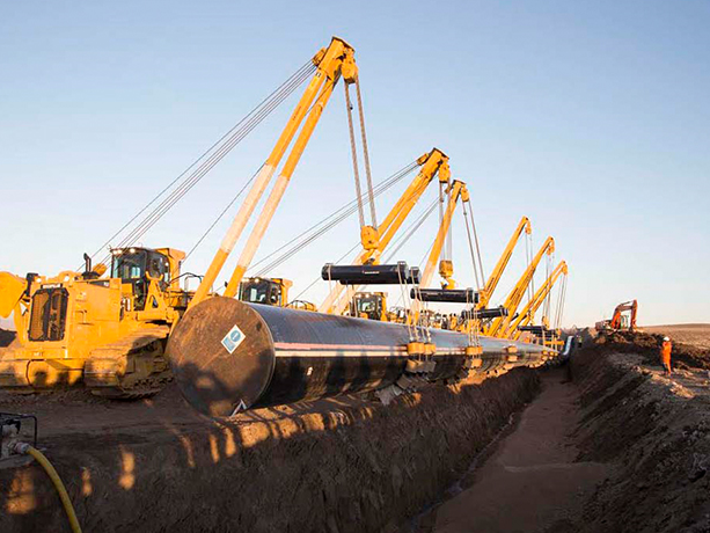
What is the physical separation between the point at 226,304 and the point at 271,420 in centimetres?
503

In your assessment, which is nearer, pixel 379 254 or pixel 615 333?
pixel 379 254

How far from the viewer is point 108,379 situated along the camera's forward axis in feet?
46.1

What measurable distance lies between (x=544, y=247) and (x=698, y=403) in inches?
1831

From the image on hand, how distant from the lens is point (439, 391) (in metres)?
20.6

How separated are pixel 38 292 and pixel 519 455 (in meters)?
14.3

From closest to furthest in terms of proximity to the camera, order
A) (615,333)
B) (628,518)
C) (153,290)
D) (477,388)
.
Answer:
(628,518)
(153,290)
(477,388)
(615,333)

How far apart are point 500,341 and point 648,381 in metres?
9.72

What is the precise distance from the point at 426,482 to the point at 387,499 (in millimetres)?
2518

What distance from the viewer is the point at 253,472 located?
1067 centimetres

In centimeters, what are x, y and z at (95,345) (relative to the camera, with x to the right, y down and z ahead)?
(-640, 196, 1504)

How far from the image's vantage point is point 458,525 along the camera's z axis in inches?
508

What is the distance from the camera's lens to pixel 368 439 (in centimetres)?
1424

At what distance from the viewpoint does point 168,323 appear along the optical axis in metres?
17.1

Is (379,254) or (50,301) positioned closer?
(50,301)

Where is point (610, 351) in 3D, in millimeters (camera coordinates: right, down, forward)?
(18375, 6123, 43762)

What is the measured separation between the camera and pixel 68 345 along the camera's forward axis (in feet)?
46.8

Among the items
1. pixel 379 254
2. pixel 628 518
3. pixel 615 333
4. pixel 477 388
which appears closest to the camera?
pixel 628 518

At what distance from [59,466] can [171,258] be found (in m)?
10.7

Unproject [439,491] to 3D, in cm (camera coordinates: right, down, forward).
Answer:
(220, 586, 1586)

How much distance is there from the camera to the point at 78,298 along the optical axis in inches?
570

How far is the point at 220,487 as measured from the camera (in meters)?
9.97

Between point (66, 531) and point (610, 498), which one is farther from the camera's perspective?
point (610, 498)
